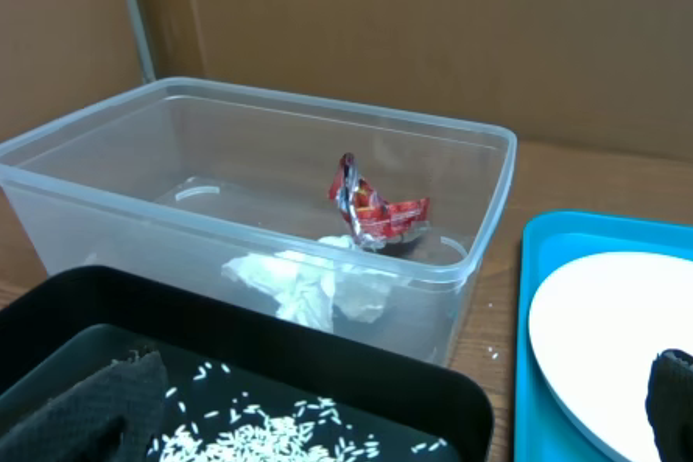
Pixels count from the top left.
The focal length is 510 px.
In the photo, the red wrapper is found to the left of the gripper.
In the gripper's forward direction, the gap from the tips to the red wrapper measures 22.9 centimetres.
